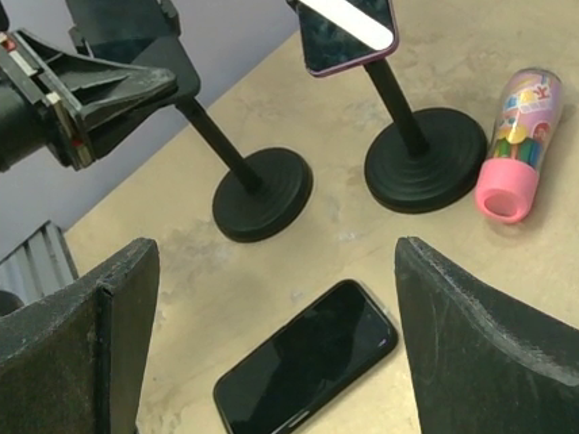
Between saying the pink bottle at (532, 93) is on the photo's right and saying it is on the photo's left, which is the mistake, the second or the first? The second.
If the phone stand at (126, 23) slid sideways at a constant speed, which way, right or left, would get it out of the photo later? Right.
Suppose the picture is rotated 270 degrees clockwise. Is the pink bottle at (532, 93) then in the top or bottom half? Top.
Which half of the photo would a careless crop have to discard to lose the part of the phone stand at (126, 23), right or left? Left.
